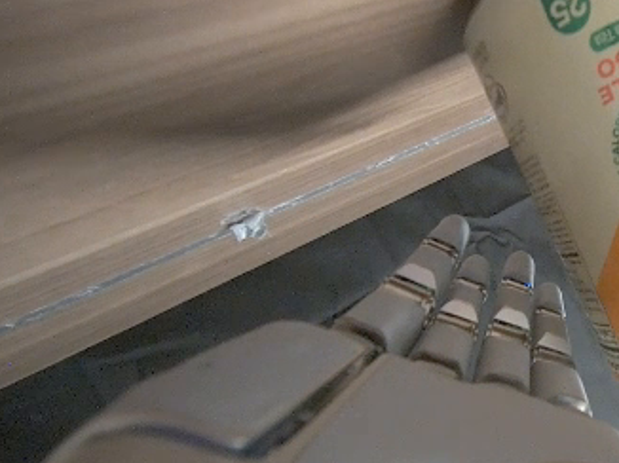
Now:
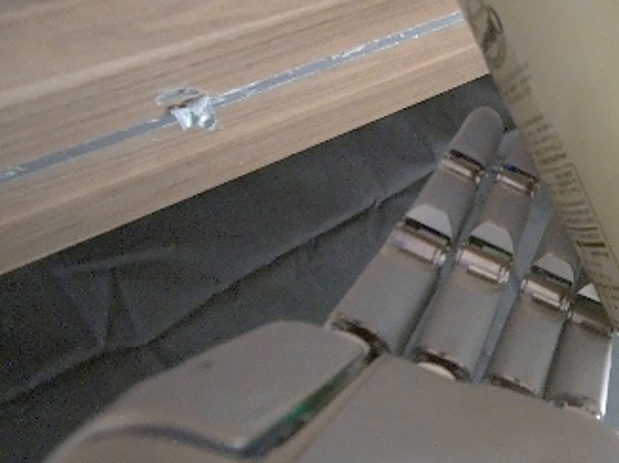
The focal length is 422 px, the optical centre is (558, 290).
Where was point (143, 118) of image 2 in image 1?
[205, 235]
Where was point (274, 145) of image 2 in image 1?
[300, 235]
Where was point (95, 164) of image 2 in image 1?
[154, 274]
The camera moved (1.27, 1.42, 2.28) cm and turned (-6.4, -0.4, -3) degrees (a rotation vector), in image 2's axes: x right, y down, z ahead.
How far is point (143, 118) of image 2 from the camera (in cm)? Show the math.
Same point in image 1: (205, 235)
Lens distortion: small, but non-square pixels can throw off triangulation
Depth by eye: about 20.4 cm
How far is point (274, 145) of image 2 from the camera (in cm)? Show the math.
Same point in image 1: (300, 235)
Lens distortion: small, but non-square pixels can throw off triangulation
Depth by eye: about 37.9 cm
